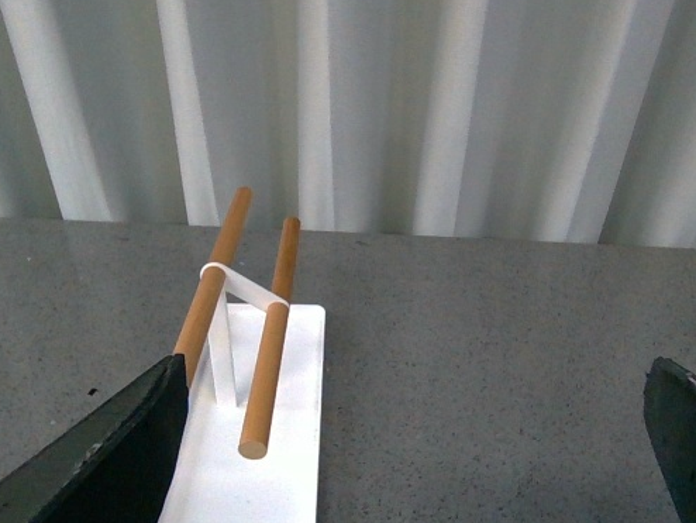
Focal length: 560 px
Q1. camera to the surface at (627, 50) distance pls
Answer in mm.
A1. 570 millimeters, roughly.

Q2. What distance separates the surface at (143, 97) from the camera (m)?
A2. 0.660 meters from the camera.

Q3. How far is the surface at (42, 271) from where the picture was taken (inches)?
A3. 24.1 inches from the camera.

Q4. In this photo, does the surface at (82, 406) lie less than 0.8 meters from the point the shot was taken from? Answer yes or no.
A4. yes

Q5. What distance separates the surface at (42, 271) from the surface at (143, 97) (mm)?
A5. Just about 226 millimeters.

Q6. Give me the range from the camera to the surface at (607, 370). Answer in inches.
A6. The depth is 19.9 inches.

